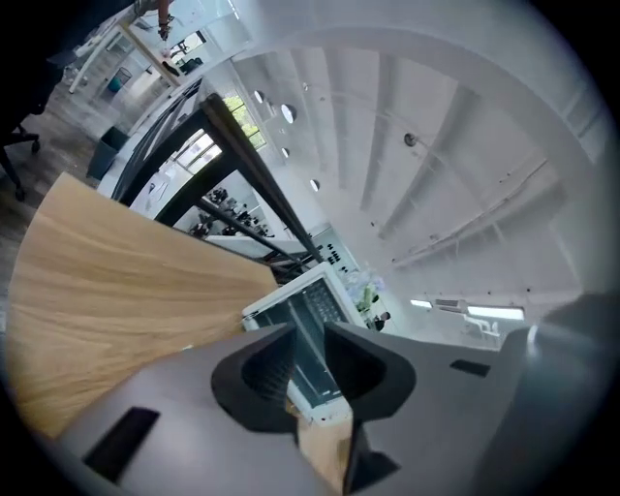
How far does the camera sit from the point located at (302, 290)? Use centimetres. Spell it out.
Thirty-four centimetres
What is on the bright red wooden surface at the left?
The wooden surface is light brown, not bright red, and looks mostly bare.
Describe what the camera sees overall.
A fisheye view shows a large indoor room with a pale ceiling, bright lights and windows. A wooden surface is on the left, next to a dark metal frame. A gripper with black fingertips is at the bottom, in front of a white-framed, boxy object with a dark front.
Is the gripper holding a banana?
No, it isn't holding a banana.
